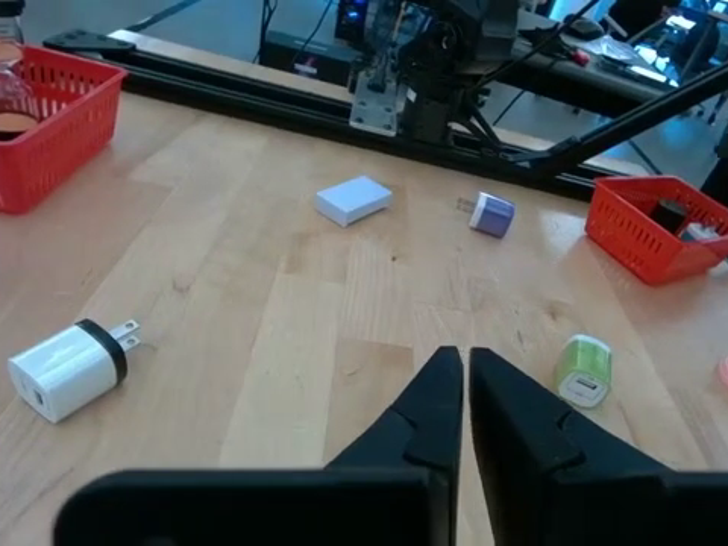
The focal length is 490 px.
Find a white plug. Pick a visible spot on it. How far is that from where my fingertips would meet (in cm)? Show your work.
Where the fingertips would meet: pixel (463, 364), depth ~ 11.0 cm
White plug: pixel (73, 364), depth ~ 20.8 cm
Ahead = object depth - fingertip depth = 20.8 - 11.0 = 9.8 cm
Right of the fingertips ~ -15.7 cm
Down from the fingertips ~ 1.8 cm
Total distance = sqrt(ahead**2 + right**2 + down**2) = sqrt(9.8**2 + (-15.7)**2 + 1.8**2) = 18.6 cm
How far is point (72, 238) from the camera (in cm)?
30.4
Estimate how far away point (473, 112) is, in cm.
56.0
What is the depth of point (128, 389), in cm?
23.6
